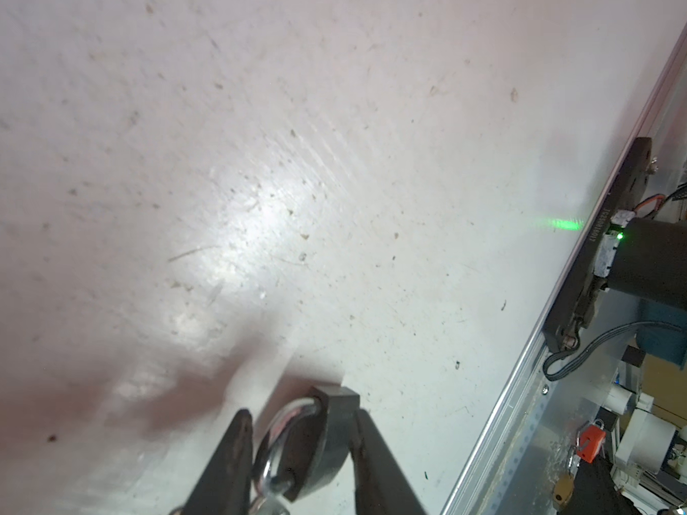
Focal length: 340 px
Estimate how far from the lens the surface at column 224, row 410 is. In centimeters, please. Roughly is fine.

10 cm

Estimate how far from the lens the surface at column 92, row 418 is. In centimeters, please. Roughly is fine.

8 cm

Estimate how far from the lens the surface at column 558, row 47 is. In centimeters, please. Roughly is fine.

18 cm

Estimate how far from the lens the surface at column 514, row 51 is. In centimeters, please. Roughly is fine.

16 cm

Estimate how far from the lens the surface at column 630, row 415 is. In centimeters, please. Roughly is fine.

88 cm

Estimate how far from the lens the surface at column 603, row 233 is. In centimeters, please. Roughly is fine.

32 cm

